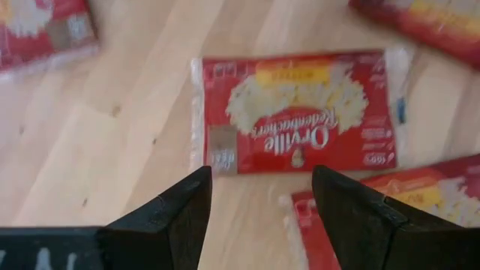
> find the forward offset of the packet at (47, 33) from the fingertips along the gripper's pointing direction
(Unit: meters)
The packet at (47, 33) is 0.161 meters ahead.
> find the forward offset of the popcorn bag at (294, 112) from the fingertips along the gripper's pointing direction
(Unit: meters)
The popcorn bag at (294, 112) is 0.108 meters ahead.
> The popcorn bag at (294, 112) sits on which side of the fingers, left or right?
Easy: right.
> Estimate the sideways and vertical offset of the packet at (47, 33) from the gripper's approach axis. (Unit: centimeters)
It's 20.3 centimeters left and 7.1 centimeters up.
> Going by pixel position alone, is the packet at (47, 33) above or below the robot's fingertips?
In the photo, the packet at (47, 33) is above the robot's fingertips.
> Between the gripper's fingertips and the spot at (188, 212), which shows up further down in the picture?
In the picture, the spot at (188, 212) appears further down.
